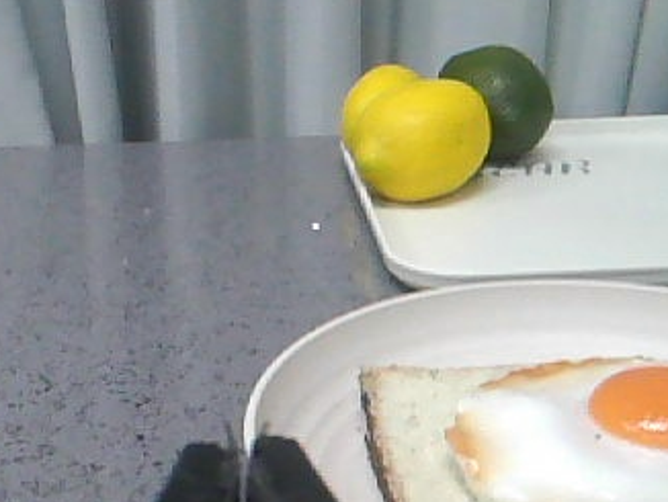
Input: What's the depth to the point at [183, 326] in inches? Leave out the unit.
Output: 16
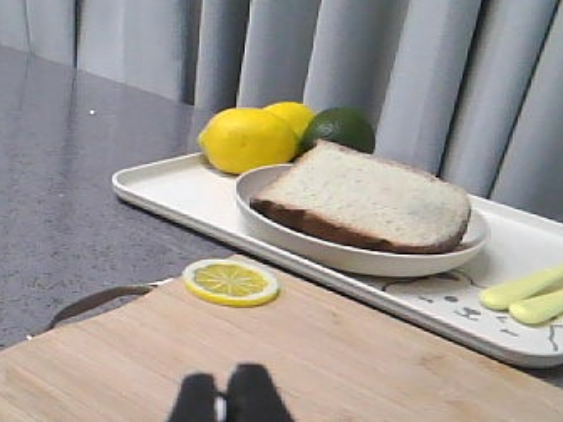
Input: What's the depth to the point at [272, 305] in inches? Leave out the unit.
Output: 19
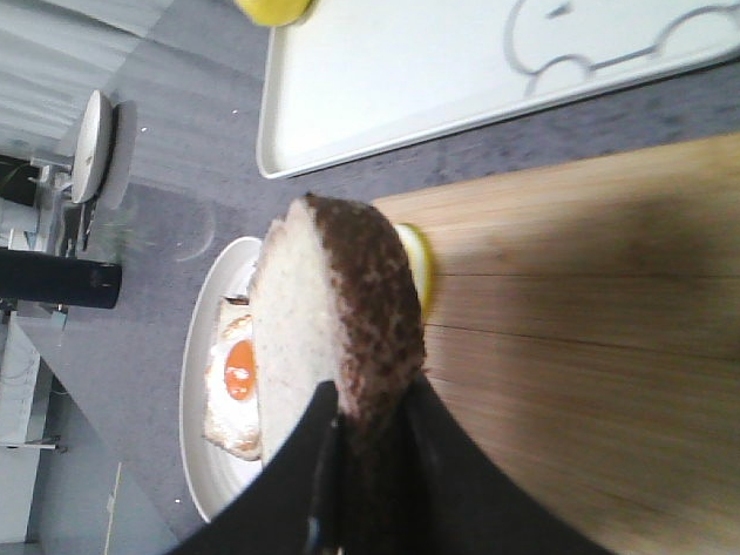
Input: What's the depth to the point at [522, 33] in inches? Leave out the unit.
Output: 10
